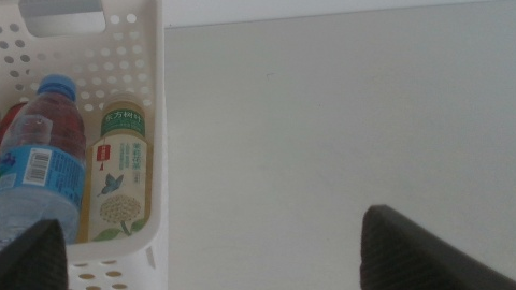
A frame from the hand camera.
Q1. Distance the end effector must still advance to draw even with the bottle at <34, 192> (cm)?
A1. 18.1 cm.

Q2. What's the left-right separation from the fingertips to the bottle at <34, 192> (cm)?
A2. Left 11.4 cm.

